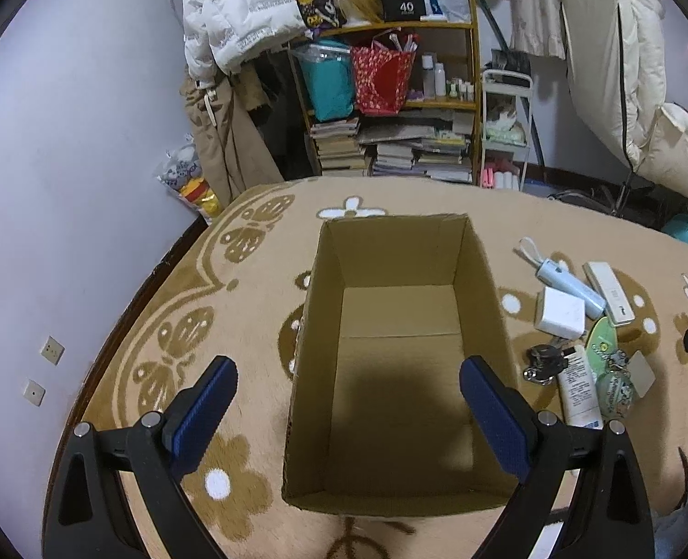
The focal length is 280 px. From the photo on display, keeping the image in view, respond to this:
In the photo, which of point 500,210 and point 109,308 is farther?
point 109,308

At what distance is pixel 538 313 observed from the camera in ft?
0.911

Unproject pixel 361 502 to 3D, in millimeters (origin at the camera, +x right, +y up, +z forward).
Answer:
(12, -166, 162)

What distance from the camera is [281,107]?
3.553 feet

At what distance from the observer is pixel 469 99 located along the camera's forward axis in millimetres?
834

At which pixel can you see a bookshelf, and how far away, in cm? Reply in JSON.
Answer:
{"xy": [444, 104], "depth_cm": 85.9}

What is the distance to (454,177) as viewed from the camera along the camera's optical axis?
1.066 metres

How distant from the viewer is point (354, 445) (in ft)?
0.771

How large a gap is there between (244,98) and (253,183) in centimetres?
38.3

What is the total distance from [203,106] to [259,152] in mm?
319

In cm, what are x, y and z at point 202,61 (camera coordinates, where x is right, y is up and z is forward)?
(-48.1, 73.1, 65.2)

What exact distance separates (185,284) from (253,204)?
8.98 inches

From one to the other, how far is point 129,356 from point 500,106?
1364 millimetres

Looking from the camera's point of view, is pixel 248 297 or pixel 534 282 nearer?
pixel 534 282

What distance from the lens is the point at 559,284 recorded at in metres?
0.290

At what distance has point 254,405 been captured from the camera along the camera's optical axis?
0.275m

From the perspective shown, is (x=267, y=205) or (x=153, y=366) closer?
(x=153, y=366)

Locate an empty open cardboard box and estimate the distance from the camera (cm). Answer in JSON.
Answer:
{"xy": [486, 291], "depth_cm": 20.8}

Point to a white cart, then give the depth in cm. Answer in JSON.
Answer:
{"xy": [507, 126], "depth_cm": 83.2}

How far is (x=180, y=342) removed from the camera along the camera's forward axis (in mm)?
355
